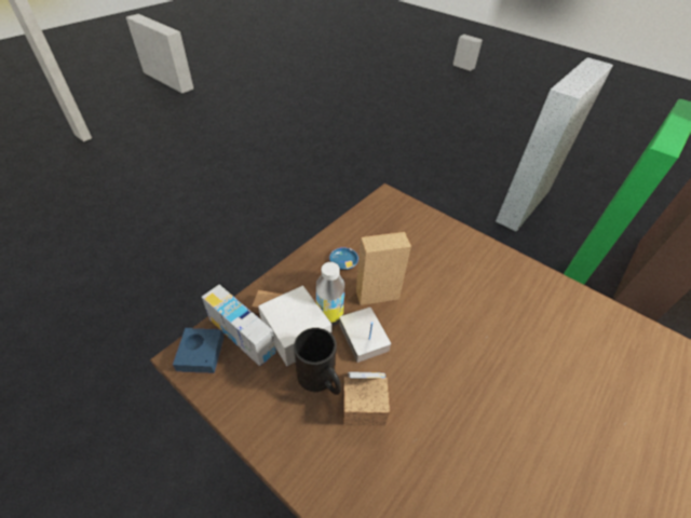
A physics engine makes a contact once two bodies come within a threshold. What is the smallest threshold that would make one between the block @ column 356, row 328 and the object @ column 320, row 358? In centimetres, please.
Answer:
4
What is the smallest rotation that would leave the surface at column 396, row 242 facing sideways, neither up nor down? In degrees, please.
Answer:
89
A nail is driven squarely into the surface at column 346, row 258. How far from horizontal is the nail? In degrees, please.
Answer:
89
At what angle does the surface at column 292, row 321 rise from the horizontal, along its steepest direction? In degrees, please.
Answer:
0
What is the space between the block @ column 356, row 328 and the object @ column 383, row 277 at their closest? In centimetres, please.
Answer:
3
